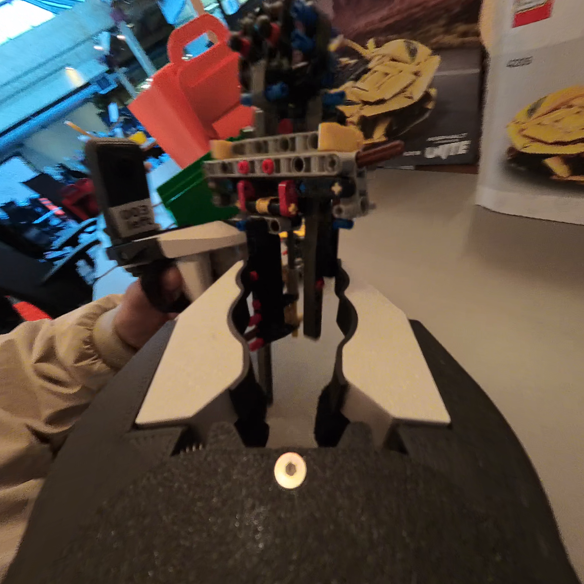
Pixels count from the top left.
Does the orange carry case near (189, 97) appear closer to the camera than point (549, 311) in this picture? nope
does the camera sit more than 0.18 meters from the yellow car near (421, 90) yep
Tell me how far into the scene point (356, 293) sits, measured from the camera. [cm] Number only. 10.6
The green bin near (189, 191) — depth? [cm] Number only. 51.3
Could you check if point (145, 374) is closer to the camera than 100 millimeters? yep
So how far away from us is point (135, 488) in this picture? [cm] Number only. 4.8
